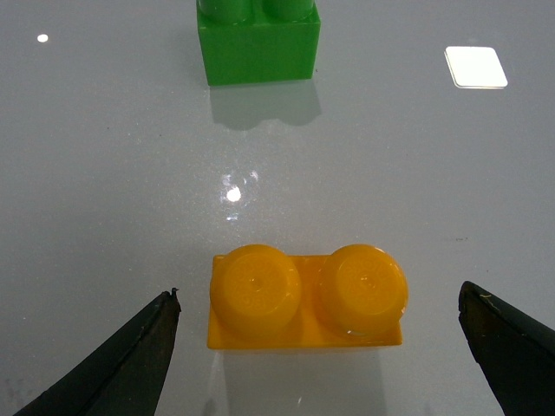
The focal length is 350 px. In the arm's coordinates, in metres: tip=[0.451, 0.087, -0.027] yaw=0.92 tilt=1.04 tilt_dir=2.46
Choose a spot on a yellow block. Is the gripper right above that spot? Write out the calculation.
Yellow block: pixel (308, 299)
Going straight down, the gripper lands at: (308, 286)
Error right in the picture ~ 0.000 m
Error up in the picture ~ -0.002 m
Picture right, in the arm's axes = (cos(yaw), sin(yaw)) = (cos(0.92), sin(0.92)) = (0.606, 0.796)
Picture up, in the arm's axes = (-sin(yaw), cos(yaw)) = (-0.796, 0.606)
Move = error right * picture right + error up * picture up = 0.000 * (0.606, 0.796) + (-0.002) * (-0.796, 0.606) = (0.002, -0.001) m
New position = tip + move = (0.451, 0.087) + (0.002, -0.001) = (0.453, 0.086) m
Distance to move = sqrt(0.002**2 + (-0.001)**2) = 0.002 m
Lined up (within 0.02 m)? 0.002 < 0.02, so yes
